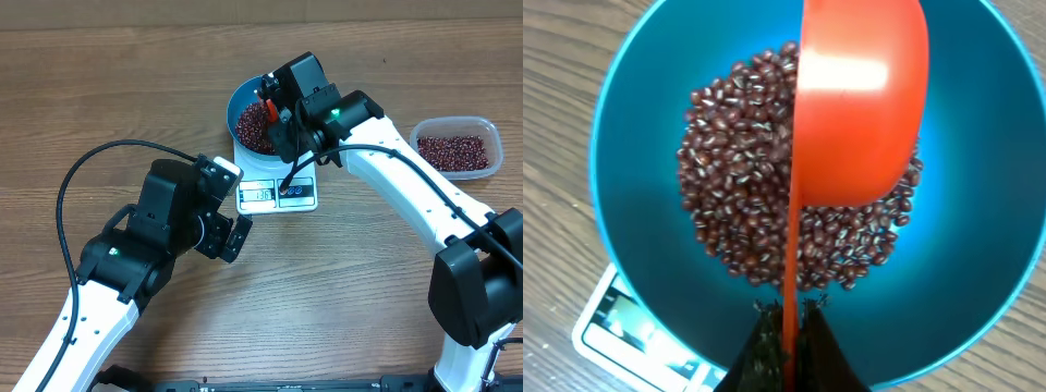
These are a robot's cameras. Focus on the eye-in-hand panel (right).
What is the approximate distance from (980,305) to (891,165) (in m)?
0.071

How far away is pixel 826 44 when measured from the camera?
0.090 metres

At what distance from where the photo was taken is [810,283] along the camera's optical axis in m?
0.173

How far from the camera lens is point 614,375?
0.220 meters

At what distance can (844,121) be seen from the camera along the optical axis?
0.091m

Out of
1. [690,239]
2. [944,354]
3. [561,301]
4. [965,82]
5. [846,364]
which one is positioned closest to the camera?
[846,364]

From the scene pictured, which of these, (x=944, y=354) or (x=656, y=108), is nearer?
(x=944, y=354)

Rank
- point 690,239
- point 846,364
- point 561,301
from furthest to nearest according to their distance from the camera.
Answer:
point 561,301 → point 690,239 → point 846,364

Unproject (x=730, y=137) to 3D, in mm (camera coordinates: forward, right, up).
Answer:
(169, -25, 28)

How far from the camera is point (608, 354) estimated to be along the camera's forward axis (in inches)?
8.08

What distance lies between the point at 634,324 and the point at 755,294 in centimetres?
8.3

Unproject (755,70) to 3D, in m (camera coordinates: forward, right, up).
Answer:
(0.178, -0.014, 0.063)

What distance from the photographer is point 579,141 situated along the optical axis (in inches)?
9.19

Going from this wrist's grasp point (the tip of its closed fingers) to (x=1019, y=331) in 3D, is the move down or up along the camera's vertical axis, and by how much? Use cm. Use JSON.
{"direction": "down", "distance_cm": 5.1}

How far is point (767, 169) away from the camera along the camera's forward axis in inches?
6.59

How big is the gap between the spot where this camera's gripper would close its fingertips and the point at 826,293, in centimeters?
8.3

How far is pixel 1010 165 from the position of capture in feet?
0.449

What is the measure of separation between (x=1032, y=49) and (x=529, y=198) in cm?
34.6

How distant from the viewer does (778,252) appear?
17.1cm

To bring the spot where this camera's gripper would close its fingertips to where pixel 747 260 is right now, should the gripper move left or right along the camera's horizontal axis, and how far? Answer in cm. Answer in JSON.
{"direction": "left", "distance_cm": 2.2}

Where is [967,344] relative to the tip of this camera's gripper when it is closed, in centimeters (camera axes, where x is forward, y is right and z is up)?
(2.1, 5.8, -1.6)

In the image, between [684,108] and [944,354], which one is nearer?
[944,354]

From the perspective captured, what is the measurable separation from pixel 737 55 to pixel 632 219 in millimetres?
92

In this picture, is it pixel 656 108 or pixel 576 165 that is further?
pixel 576 165

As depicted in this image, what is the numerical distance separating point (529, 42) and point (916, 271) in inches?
11.04

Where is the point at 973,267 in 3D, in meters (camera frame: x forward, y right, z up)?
(0.140, 0.077, -0.029)

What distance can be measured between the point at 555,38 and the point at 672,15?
157mm
